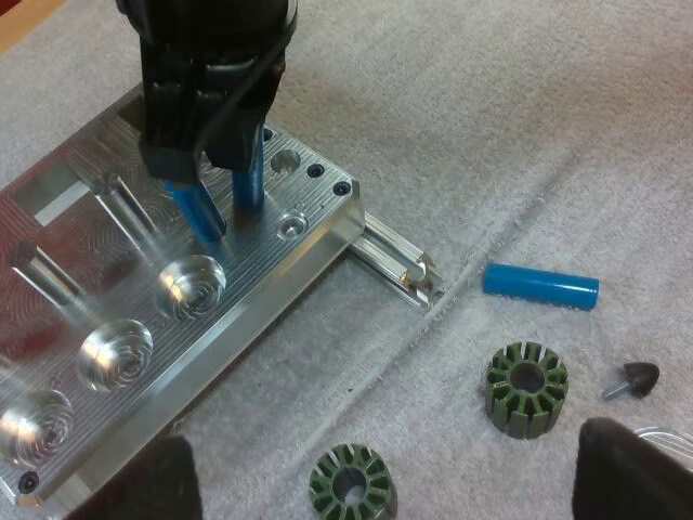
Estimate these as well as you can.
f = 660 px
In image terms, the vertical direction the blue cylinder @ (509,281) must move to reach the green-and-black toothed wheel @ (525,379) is down.
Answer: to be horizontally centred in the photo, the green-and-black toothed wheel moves left.
